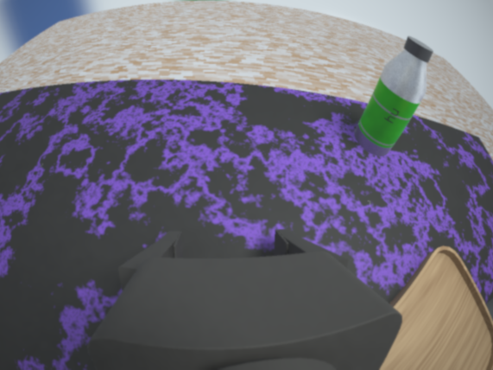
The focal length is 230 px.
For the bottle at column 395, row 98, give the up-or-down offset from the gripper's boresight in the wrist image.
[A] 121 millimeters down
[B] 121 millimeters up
[B]
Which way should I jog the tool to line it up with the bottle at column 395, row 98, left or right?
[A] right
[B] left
[A]
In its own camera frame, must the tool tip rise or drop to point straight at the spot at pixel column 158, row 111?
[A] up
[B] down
[A]
